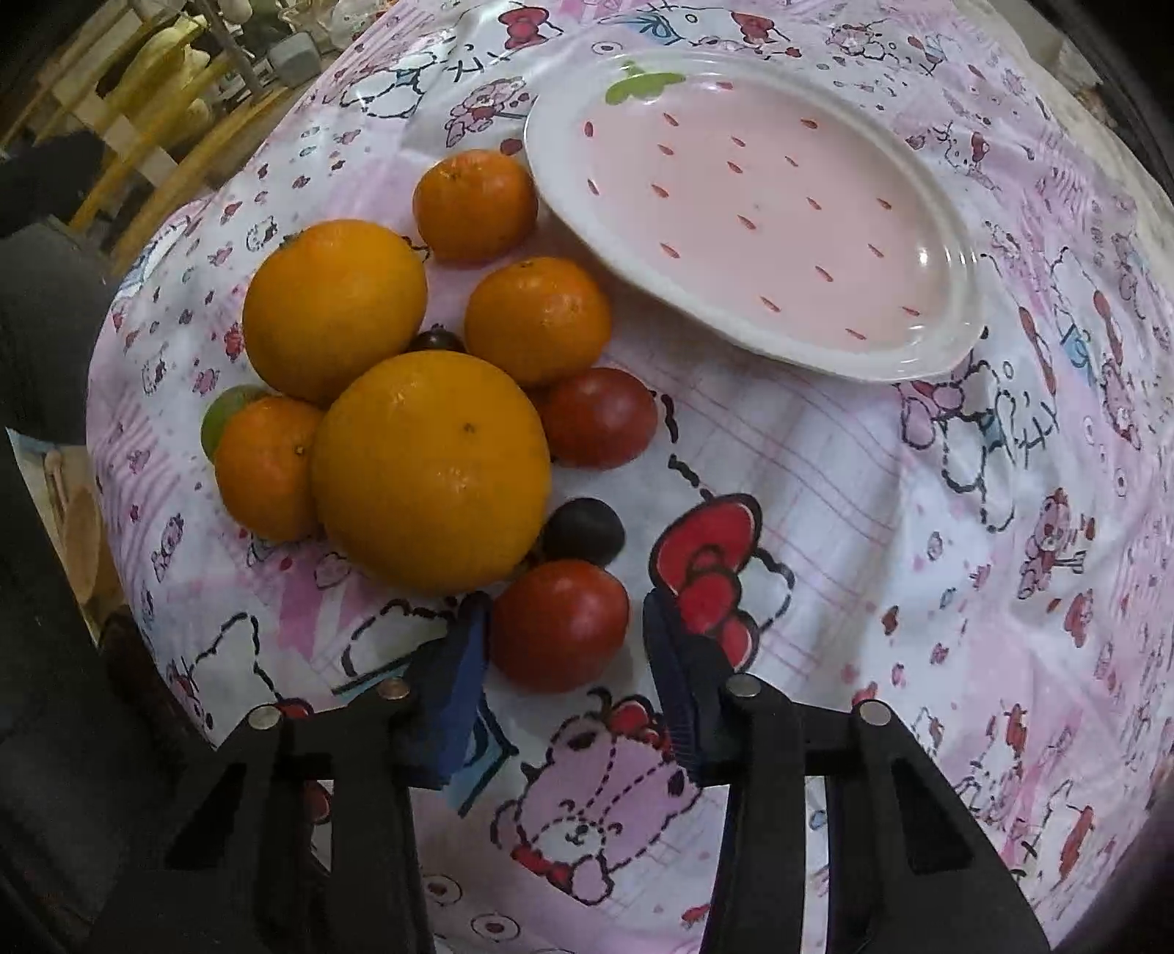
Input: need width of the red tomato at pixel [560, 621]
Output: About 3.3 cm.
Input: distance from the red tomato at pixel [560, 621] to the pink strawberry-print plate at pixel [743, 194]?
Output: About 18.0 cm.
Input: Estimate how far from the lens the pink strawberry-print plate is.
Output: About 15.2 cm.
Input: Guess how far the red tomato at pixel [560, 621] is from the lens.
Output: About 10.0 cm.
